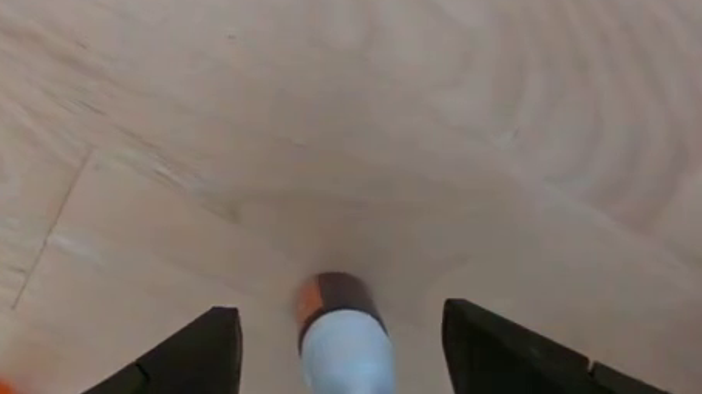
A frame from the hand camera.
[request] Please find the distance between the small upright bottle at (344, 357) and the gripper's fingertips.
[reply] 1.1cm
